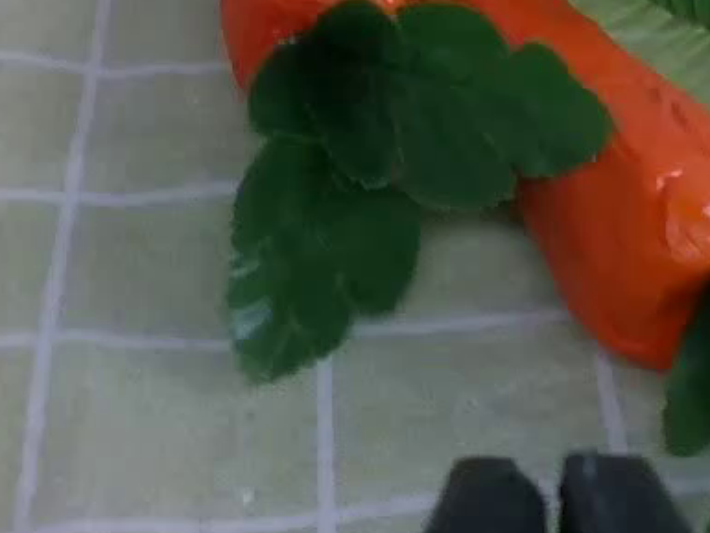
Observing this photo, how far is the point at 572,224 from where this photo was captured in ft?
0.902

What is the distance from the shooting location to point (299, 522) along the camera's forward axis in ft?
0.873

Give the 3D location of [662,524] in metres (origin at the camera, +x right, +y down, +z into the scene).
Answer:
(0.019, 0.016, 0.103)

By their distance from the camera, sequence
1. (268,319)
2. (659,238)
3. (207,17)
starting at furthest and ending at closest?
(207,17), (268,319), (659,238)

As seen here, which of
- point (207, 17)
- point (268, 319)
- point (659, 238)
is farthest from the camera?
point (207, 17)

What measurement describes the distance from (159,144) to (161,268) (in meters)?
0.034

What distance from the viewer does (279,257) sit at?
0.941 feet

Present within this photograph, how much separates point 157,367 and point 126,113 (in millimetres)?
70

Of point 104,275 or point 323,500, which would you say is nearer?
point 323,500

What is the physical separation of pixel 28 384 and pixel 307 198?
0.056m

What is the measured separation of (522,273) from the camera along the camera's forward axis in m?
0.300

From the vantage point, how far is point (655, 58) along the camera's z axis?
0.340 m

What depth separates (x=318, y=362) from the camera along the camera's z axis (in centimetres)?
28.9

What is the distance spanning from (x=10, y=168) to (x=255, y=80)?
0.057m

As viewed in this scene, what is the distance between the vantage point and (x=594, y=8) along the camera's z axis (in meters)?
0.354

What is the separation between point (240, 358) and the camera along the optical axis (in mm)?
286

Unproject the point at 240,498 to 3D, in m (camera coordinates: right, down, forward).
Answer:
(-0.018, 0.037, 0.270)

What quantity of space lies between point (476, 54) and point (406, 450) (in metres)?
0.066

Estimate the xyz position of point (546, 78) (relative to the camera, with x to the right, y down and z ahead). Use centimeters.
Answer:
(3.1, -3.1, 26.8)

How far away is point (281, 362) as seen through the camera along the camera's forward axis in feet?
0.940

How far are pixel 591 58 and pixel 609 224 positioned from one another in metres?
0.042

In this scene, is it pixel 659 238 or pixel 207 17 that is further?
pixel 207 17
